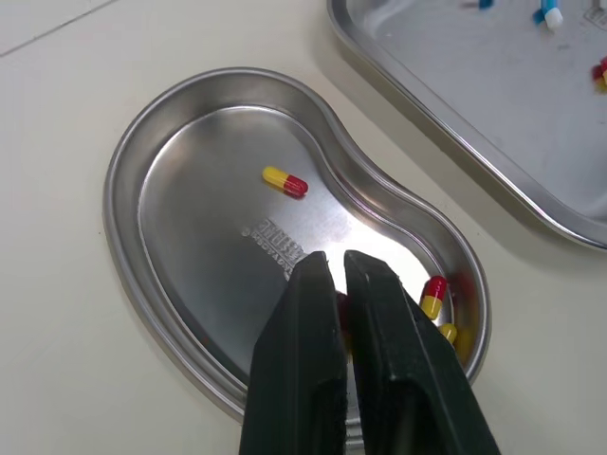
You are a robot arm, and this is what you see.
1. What distance separates the spot at pixel (x=222, y=139) from the camera?
From where the picture was taken, the spot at pixel (x=222, y=139) is about 18.8 cm away.
2. I'd like to know the distance between the spot at pixel (x=27, y=342) and the spot at pixel (x=48, y=287).
The distance separating the spot at pixel (x=27, y=342) and the spot at pixel (x=48, y=287) is roughly 2.4 cm.
3. Range to the spot at pixel (x=48, y=287)?
The spot at pixel (x=48, y=287) sits 16.3 cm from the camera.
4. Compute the depth of the spot at pixel (x=68, y=101) in camera coordinates.
Seen from the camera, the spot at pixel (x=68, y=101) lies at a depth of 20.0 cm.
5. What is the depth value of the spot at pixel (x=27, y=342)?
From the lens, the spot at pixel (x=27, y=342) is about 15.5 cm away.
6. Quick one: depth of the spot at pixel (x=526, y=252)?
The spot at pixel (x=526, y=252) is at a depth of 17.0 cm.
7. Tell me how far into the scene the spot at pixel (x=520, y=254) sits, measured from the camera.
The camera sees the spot at pixel (x=520, y=254) at a depth of 17.0 cm.
8. How far would I have to move to get from the spot at pixel (x=79, y=314) to the spot at pixel (x=520, y=254) in a straight line?
As the crow flies, the spot at pixel (x=79, y=314) to the spot at pixel (x=520, y=254) is 19.8 cm.
